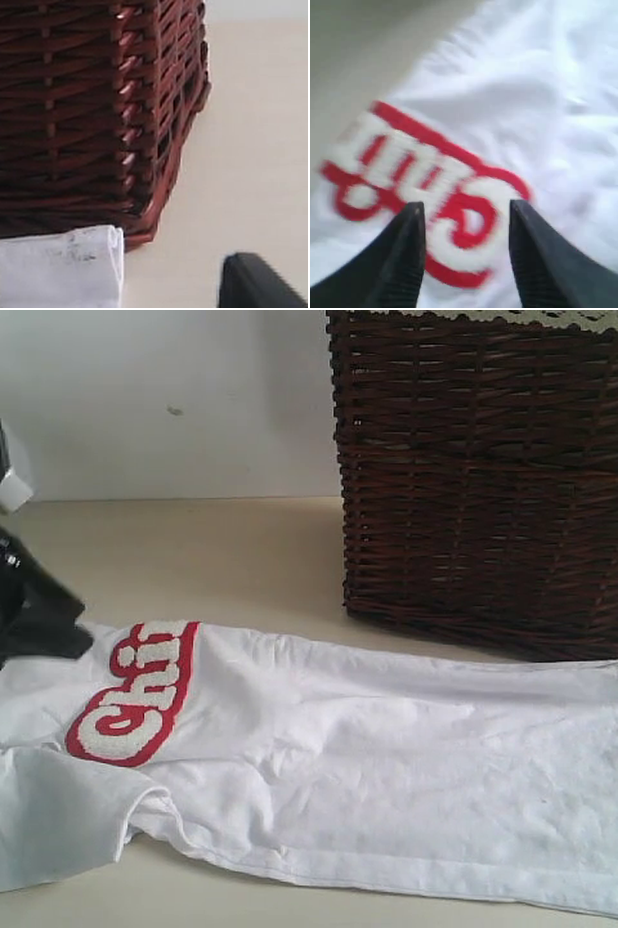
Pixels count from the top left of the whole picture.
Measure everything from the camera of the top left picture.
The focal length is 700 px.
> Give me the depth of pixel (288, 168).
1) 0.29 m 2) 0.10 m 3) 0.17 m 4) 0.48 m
4
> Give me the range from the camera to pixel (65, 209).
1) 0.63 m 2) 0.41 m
2
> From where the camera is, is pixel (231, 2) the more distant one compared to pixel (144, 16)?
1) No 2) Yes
2
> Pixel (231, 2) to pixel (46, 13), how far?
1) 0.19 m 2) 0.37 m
2
